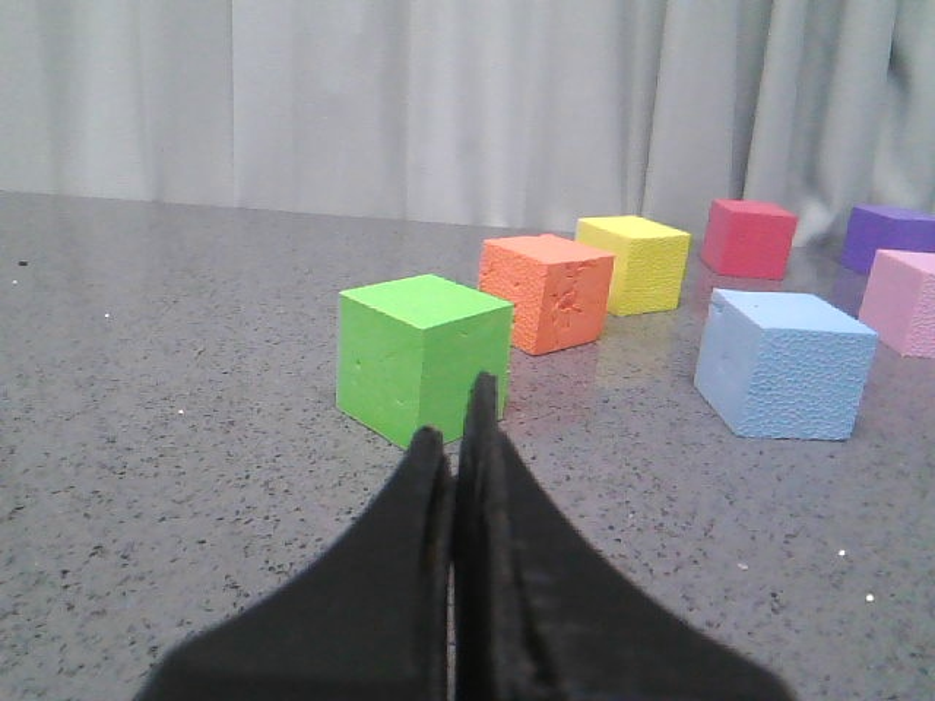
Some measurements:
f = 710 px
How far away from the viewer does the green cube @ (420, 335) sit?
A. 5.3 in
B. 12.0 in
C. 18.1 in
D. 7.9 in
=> B
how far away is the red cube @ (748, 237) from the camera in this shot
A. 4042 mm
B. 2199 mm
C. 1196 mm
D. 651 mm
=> D
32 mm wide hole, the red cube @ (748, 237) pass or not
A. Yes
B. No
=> B
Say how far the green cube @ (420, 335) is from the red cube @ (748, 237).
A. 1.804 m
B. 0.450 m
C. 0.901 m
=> B
